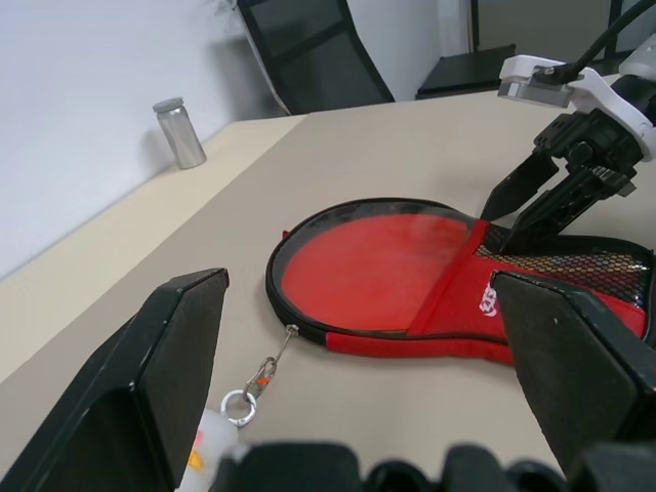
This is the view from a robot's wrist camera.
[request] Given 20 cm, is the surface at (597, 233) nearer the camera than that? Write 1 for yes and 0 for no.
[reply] 0
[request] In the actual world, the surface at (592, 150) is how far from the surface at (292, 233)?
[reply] 25.5 cm
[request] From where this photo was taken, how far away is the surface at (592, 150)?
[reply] 26.0 cm
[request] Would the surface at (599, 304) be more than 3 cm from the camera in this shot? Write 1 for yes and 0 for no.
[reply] 1
